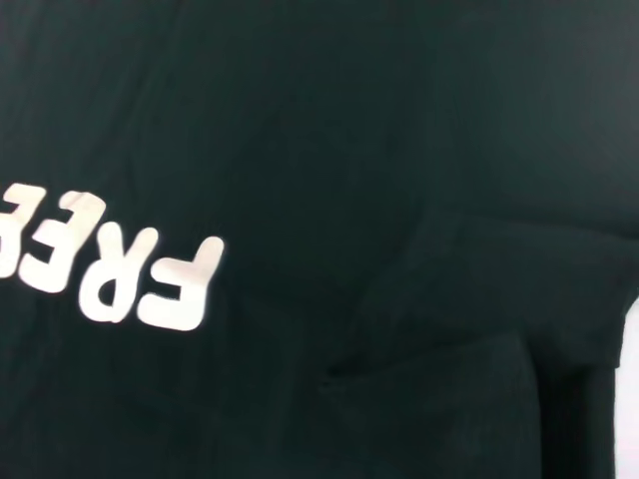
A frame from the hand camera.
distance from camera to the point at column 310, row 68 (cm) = 30.2
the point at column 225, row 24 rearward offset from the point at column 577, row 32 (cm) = 6.8
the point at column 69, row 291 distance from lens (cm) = 29.4
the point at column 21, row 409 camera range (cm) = 27.7
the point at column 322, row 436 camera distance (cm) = 23.1
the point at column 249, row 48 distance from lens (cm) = 31.9
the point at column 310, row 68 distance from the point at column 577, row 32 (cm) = 12.3
